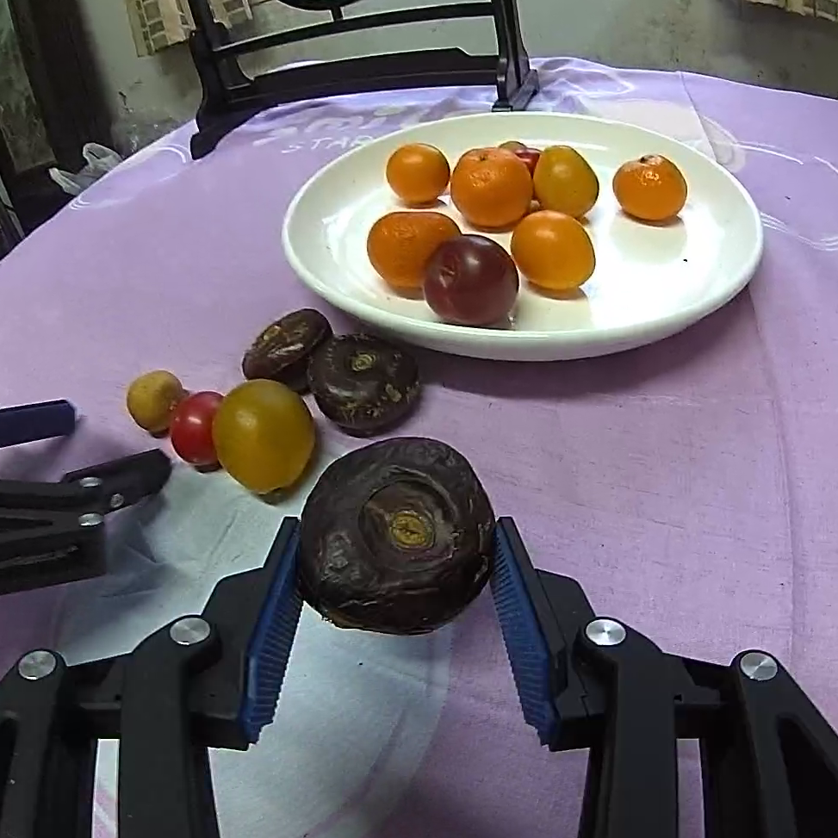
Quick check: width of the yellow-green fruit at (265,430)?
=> To grasp the yellow-green fruit at (265,430), the gripper must open about 0.038 metres.
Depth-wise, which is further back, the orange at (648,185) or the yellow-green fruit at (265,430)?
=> Out of the orange at (648,185) and the yellow-green fruit at (265,430), the one further from the camera is the orange.
